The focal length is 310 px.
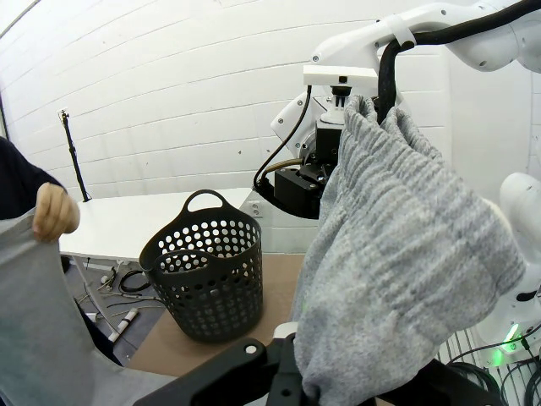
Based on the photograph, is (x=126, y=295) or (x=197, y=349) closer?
(x=197, y=349)

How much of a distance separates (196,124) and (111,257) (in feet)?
3.455

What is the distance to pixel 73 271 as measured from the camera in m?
2.571

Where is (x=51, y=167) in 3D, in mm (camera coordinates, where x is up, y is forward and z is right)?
(348, 2235, -1961)

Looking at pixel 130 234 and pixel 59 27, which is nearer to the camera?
pixel 130 234

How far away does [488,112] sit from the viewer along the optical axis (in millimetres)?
1291

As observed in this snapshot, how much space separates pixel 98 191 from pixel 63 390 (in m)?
2.128

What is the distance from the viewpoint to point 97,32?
65.01 inches

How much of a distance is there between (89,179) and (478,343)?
259.4cm

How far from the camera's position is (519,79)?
1.139 metres

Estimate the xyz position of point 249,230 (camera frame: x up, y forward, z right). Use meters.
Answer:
(-0.050, 0.634, -0.041)

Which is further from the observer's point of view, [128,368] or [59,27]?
[59,27]

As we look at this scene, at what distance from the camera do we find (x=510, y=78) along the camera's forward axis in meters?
1.157

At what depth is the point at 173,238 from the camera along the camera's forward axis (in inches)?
25.55

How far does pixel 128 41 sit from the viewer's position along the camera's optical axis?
1.651m

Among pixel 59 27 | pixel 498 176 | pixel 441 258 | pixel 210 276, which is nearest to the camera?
pixel 441 258

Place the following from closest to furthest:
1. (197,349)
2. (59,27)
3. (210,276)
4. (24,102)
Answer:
(210,276)
(197,349)
(59,27)
(24,102)

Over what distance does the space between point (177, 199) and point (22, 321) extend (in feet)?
3.526

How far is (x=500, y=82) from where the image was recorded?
3.906 feet

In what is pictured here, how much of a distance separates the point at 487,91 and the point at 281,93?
1147 mm

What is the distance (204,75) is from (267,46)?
40.4 centimetres

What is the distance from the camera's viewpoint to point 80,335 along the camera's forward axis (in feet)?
1.489

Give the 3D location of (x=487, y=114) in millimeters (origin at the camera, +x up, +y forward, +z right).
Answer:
(497, 1300, 1178)
